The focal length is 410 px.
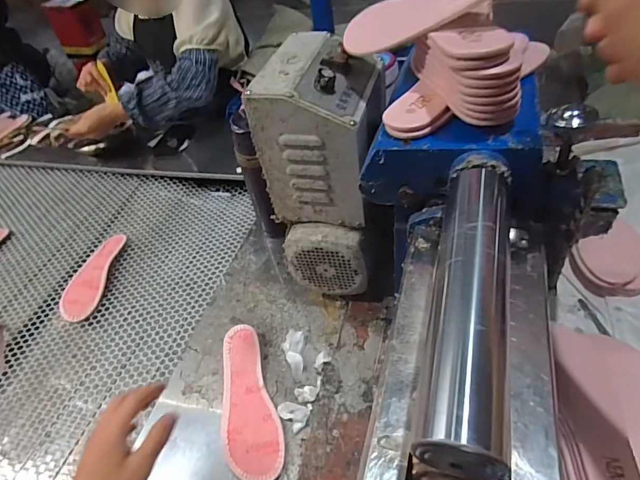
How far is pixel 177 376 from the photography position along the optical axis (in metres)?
0.653

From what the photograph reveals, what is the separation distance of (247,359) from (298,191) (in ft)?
0.907

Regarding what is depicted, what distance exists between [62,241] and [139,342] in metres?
0.399

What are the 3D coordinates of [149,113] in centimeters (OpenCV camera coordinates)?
(-42.7, -31.7, 103.3)

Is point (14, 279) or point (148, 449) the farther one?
point (14, 279)

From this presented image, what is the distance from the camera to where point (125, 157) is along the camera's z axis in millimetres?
1201

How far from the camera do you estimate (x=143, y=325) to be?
0.789 meters

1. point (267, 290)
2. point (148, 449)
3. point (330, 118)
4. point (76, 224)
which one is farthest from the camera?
point (76, 224)

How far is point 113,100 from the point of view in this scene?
1126 mm

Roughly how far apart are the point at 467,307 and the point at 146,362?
633 millimetres

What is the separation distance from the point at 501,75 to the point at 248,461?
1.793 feet

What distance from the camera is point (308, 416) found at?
0.575 m

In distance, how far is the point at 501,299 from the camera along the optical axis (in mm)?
285

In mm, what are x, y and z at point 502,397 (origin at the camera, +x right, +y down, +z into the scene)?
(109, 94, 239)

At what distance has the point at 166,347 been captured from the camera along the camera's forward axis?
748 millimetres

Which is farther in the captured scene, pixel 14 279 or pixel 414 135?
pixel 14 279

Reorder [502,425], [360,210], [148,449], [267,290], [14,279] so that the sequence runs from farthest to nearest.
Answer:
[14,279]
[267,290]
[360,210]
[148,449]
[502,425]

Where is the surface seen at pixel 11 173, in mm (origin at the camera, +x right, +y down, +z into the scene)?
(-912, -197, 1228)

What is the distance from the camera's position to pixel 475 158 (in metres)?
0.372

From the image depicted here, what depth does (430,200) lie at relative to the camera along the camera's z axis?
0.439 metres

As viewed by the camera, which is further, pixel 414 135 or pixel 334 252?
pixel 334 252

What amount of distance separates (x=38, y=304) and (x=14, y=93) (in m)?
1.144

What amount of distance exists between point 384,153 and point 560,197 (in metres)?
0.183
